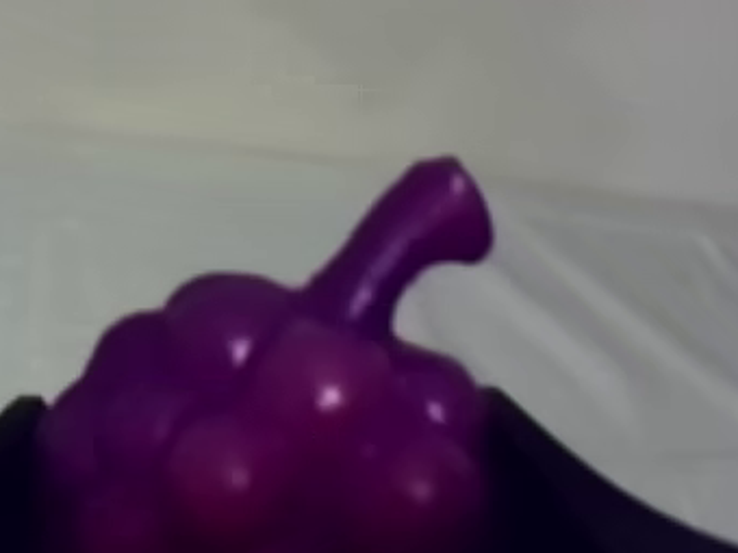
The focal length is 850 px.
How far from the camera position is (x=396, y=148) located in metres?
0.578

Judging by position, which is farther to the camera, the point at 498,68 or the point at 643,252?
the point at 643,252

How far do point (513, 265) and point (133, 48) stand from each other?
0.942 feet

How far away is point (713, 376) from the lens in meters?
0.575

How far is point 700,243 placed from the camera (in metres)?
0.650

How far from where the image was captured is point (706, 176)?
2.149ft

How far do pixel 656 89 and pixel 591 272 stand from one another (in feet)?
0.457

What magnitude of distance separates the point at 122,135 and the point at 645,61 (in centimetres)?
35.7

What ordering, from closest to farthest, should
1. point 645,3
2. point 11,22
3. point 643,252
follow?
point 11,22, point 645,3, point 643,252

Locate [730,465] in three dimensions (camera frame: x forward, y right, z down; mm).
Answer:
(535, 251, 132)

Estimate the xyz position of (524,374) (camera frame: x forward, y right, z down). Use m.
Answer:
(0.524, 0.098, 0.062)

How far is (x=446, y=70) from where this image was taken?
532mm

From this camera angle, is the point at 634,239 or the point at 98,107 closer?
the point at 98,107

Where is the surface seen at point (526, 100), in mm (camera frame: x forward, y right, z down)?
(562, 109, -119)

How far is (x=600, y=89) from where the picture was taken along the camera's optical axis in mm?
564

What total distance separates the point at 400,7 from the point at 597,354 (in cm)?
26.0

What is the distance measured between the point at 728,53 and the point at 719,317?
0.199 meters

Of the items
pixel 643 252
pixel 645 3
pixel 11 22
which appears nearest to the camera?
pixel 11 22

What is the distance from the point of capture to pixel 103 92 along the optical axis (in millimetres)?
502

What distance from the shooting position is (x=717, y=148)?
630 mm

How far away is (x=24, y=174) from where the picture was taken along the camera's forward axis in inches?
19.29

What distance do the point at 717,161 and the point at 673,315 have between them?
143 mm
